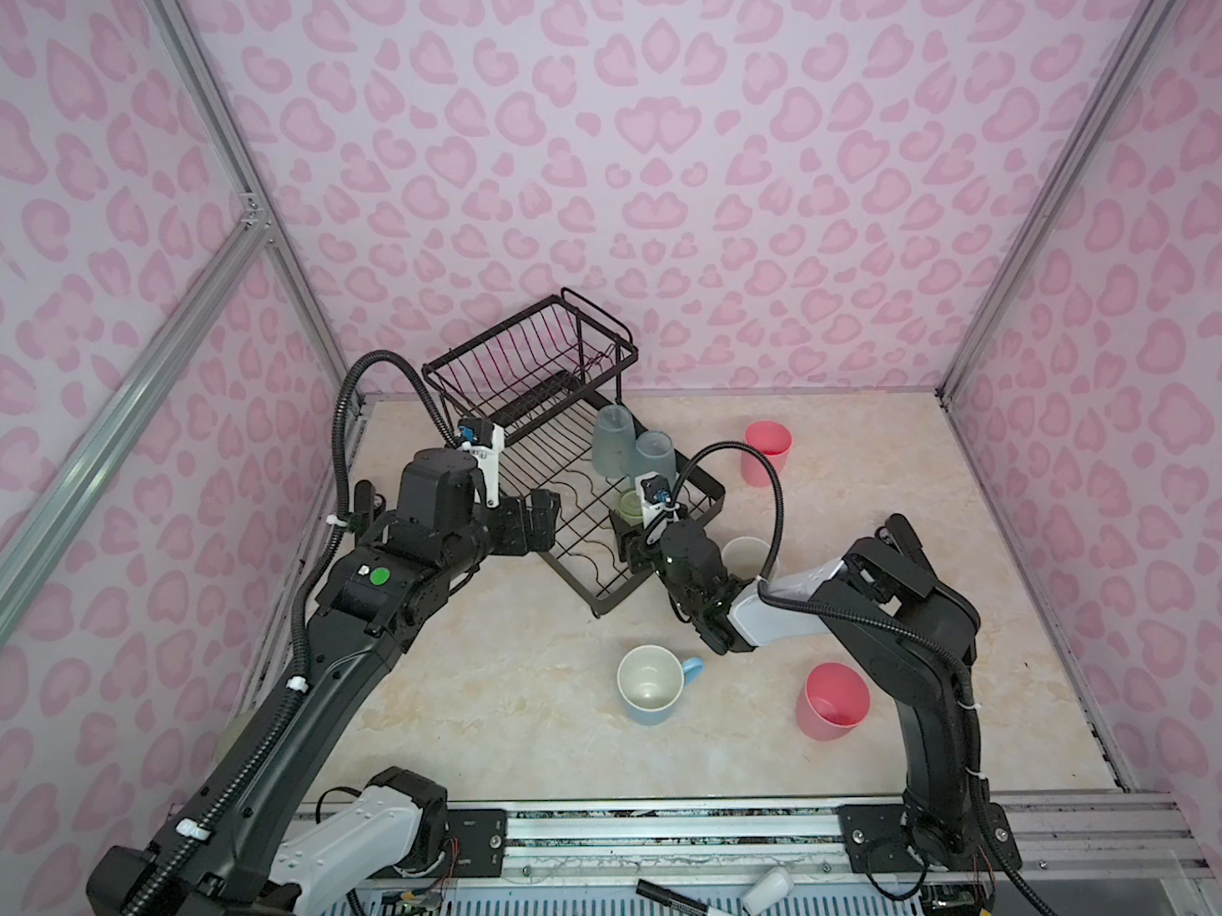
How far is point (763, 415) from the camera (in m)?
1.200
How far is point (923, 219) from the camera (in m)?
0.988
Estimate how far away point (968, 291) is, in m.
1.090
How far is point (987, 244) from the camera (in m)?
1.022
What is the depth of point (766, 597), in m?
0.672
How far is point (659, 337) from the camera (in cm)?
116.7
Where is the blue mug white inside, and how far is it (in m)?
(651, 678), 0.876 m
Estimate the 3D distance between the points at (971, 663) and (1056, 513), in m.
0.584
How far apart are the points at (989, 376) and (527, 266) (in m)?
0.867
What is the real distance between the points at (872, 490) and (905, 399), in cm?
25.1
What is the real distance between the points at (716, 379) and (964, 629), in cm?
77.7
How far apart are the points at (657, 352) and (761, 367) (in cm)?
21.1
